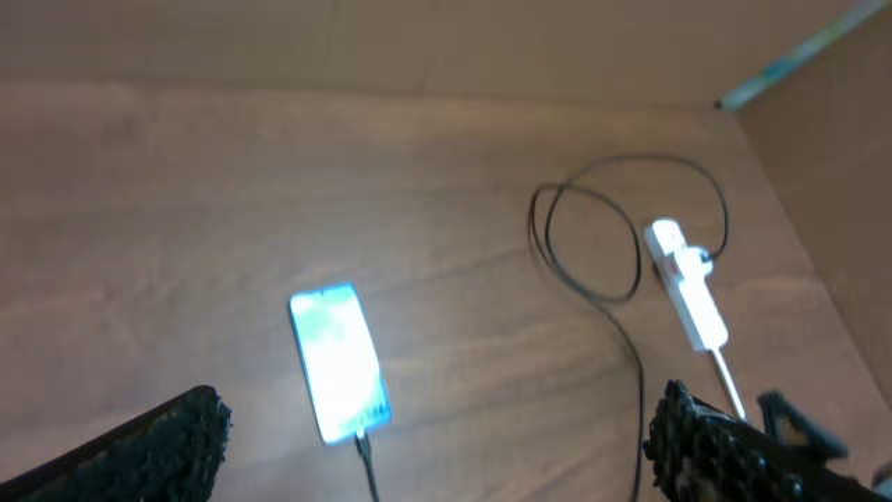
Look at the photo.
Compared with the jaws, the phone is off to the left.
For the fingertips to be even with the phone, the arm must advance 310 mm.
